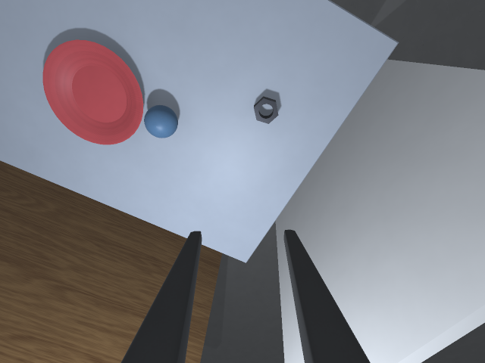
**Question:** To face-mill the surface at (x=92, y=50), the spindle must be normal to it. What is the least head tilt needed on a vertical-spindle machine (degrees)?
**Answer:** 29°

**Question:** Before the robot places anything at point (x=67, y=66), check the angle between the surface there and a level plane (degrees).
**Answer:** 27°

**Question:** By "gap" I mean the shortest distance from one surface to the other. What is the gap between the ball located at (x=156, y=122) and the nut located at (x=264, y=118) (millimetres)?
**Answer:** 135 millimeters

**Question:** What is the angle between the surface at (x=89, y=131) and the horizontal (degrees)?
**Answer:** 29°

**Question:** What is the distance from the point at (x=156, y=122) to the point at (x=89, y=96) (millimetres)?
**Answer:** 152 millimeters

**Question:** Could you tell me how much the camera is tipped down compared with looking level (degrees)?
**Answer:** 62°

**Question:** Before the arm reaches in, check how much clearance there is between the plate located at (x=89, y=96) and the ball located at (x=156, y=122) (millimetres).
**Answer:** 8 millimeters

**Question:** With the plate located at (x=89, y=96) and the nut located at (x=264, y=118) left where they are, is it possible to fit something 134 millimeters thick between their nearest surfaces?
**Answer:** yes

